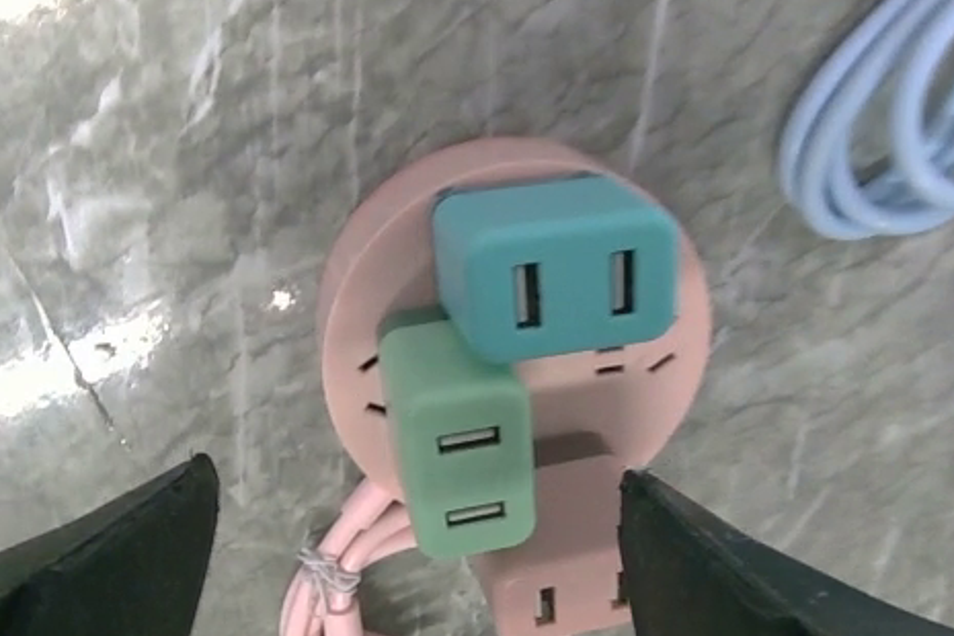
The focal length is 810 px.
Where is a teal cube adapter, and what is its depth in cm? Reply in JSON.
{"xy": [559, 265], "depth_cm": 14.3}
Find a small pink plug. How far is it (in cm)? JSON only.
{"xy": [554, 587], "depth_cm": 17.7}
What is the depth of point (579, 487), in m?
0.19
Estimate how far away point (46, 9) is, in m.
0.17
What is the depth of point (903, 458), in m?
0.28
